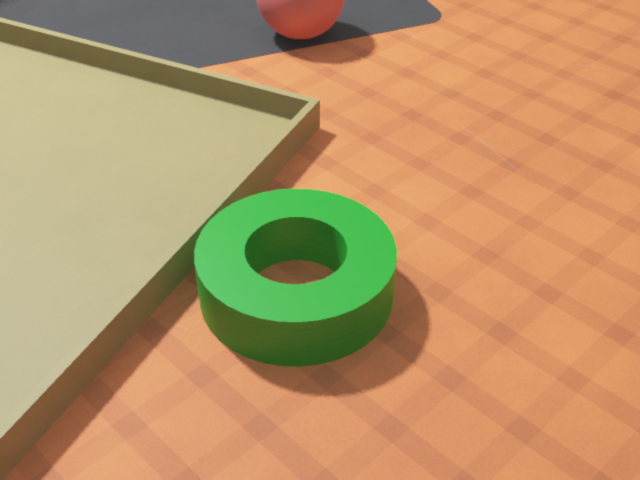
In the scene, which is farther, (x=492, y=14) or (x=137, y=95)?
(x=492, y=14)

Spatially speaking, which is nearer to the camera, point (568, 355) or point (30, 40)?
point (568, 355)

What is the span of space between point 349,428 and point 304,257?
0.07 m

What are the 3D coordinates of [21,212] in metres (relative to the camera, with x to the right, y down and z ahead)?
(-0.107, -0.010, 0.295)

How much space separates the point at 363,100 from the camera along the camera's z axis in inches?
14.22

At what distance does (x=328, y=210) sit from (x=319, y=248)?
1.3 centimetres

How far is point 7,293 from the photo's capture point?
0.864 ft

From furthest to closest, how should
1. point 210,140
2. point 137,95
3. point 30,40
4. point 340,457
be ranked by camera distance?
point 30,40 → point 137,95 → point 210,140 → point 340,457

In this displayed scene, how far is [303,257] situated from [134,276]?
56 mm

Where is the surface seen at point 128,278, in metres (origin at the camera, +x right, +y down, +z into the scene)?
(-0.062, 0.013, 0.269)

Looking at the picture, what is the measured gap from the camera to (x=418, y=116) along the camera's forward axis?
1.153 ft

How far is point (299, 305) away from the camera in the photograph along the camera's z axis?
0.24 metres

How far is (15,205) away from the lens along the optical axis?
0.30 metres

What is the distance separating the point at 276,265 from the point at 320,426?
0.223ft

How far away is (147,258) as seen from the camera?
0.906 feet

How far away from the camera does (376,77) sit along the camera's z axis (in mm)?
377

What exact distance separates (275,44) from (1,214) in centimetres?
16.4

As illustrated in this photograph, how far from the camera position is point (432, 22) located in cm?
41.9

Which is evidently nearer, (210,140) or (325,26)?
(210,140)

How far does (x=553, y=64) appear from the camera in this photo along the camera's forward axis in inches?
15.22

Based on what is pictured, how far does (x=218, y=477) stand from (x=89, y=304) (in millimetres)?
76

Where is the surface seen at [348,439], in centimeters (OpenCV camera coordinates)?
(0.8, 5.4, 22.5)

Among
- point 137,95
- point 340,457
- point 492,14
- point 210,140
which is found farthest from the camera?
point 492,14
